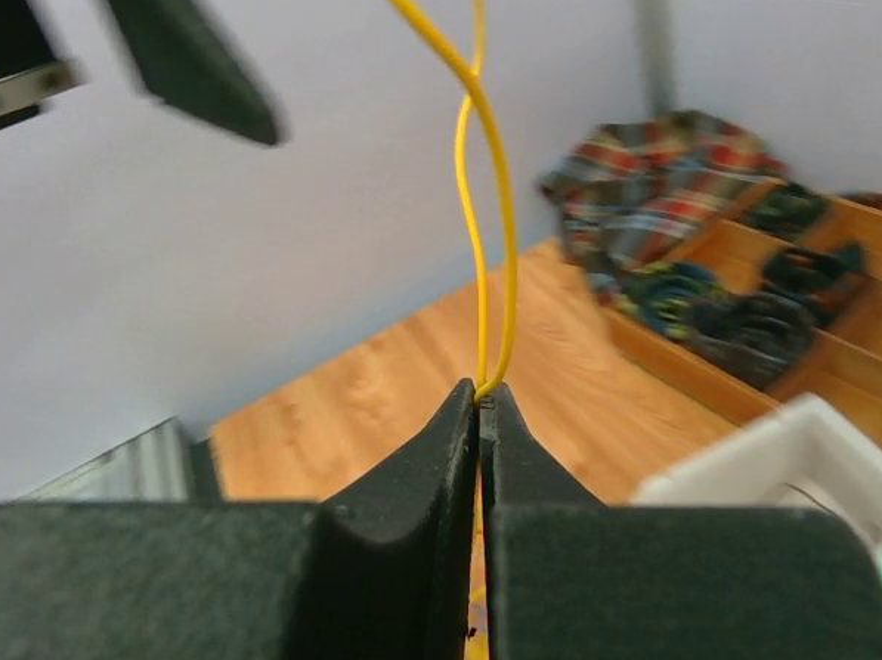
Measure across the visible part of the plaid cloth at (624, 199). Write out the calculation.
Physical size ≈ 25.2 cm
Opposite edges: (565, 244), (728, 123)
Size in the image = √((728 - 565)² + (244 - 123)²) = 203 px
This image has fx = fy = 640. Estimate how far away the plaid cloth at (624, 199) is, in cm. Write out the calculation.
Distance = focal length · physical size / size in the image = 640 · 25.2 / 203 = 79.4 cm
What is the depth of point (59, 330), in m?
0.633
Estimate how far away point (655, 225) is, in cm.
70.1
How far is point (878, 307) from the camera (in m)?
0.555
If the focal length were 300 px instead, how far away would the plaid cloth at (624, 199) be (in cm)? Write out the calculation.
Distance = focal length · physical size / size in the image = 300 · 25.2 / 203 = 37.2 cm
